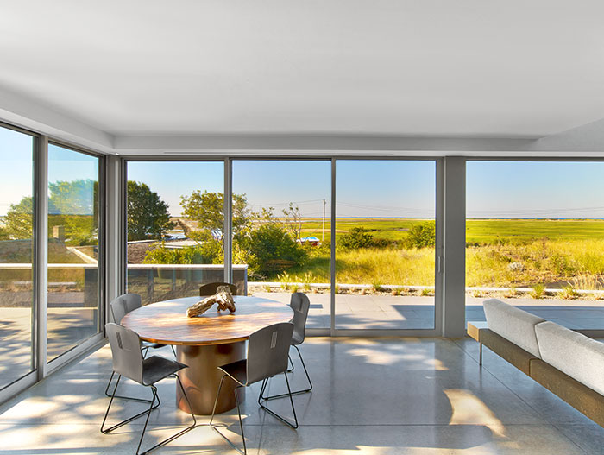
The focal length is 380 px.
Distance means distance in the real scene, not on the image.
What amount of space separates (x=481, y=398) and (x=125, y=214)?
4931mm

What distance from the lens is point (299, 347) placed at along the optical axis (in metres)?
4.88

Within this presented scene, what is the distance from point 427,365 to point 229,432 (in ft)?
7.80

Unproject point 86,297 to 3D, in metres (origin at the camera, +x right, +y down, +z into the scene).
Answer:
(-2.75, 0.89, 4.86)

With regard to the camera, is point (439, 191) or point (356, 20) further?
point (439, 191)

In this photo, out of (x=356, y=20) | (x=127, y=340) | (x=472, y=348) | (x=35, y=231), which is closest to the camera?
(x=356, y=20)

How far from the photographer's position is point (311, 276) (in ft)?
18.0

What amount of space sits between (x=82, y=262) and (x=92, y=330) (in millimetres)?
951

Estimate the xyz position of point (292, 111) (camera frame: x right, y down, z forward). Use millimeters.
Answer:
(-98, -1141, 3746)

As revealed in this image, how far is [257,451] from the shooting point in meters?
2.66

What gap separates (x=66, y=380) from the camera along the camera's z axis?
12.7 feet

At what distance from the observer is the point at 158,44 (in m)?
2.23

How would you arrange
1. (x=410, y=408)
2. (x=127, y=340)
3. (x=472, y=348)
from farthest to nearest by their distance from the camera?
(x=472, y=348) > (x=410, y=408) > (x=127, y=340)

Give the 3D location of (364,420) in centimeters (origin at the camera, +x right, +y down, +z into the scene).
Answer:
(51, 156, 307)

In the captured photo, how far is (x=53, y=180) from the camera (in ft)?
13.7

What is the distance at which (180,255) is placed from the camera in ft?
17.7

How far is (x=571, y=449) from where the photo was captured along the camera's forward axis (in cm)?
267

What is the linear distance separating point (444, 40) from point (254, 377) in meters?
2.49

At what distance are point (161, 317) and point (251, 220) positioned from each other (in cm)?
232

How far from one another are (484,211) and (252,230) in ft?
11.0

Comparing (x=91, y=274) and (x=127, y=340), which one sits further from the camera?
(x=91, y=274)

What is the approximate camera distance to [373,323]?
5.43 m

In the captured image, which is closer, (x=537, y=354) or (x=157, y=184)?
(x=537, y=354)
